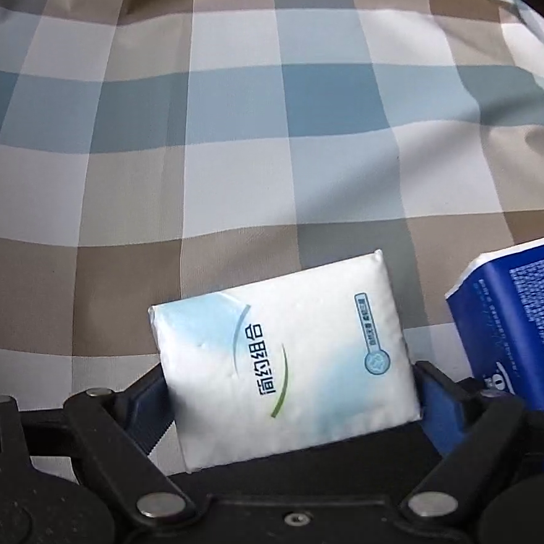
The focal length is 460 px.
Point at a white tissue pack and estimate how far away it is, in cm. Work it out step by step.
Position in the image: (293, 361)
Edge pixels: (169, 392), (401, 334)
Size in pixels = √((401 − 169)² + (392 − 334)²) = 239 px
Real size ≈ 6.5 cm
Distance from the camera = focal length × real size ÷ size in pixels = 460 × 6.5 ÷ 239 = 12.5 cm
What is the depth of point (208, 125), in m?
0.273
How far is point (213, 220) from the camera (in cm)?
24.9
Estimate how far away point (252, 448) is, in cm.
11.5
